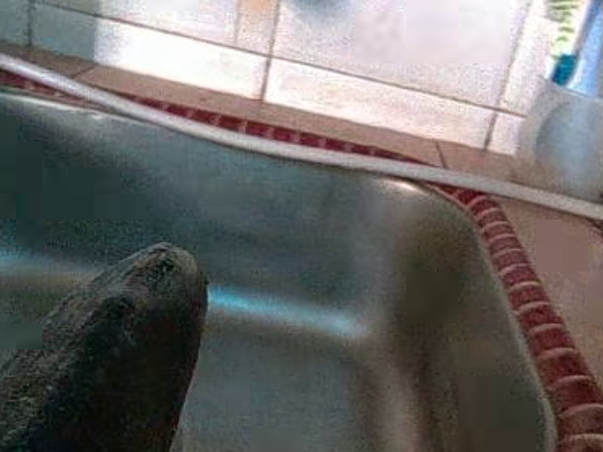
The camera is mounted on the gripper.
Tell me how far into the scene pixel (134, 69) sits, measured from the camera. Its depth is about 54.2 centimeters.
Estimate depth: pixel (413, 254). Close to 45.9 centimeters.
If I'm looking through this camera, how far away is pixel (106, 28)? Roughly 53.1 centimeters from the viewpoint.
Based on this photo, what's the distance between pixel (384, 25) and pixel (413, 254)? Best guess: 18.7 centimeters.
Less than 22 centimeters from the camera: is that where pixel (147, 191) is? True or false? false
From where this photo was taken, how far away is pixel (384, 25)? Roughly 51.4 centimeters from the viewpoint.
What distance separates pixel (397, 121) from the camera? Roughly 54.1 centimeters.
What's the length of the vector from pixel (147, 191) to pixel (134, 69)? Approximately 12.0 centimeters.
